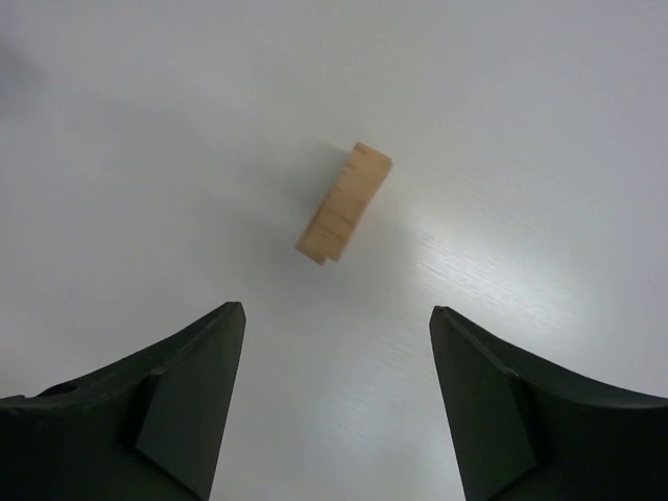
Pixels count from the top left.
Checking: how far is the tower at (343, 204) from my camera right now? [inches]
around 11.3 inches

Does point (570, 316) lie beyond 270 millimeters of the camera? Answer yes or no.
yes

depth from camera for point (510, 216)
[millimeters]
around 343 millimeters

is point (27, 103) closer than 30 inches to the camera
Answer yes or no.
yes

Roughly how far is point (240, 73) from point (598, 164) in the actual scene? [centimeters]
around 31.1 centimeters

